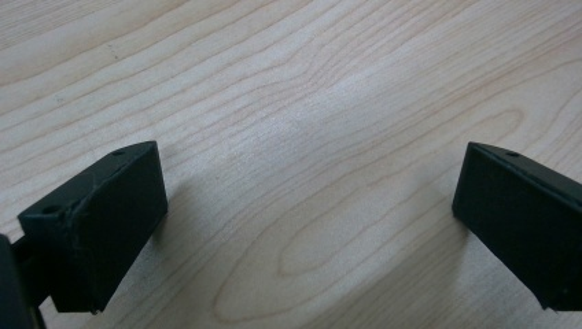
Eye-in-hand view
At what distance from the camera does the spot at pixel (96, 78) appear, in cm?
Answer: approx. 11.5 centimeters
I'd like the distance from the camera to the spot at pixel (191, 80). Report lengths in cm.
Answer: approx. 11.6 centimeters
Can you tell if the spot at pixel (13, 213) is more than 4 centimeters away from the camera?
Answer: yes
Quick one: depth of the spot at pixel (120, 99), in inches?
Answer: approx. 4.4 inches
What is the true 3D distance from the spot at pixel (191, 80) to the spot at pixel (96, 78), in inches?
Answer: approx. 1.4 inches
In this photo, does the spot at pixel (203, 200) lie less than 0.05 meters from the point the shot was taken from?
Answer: no
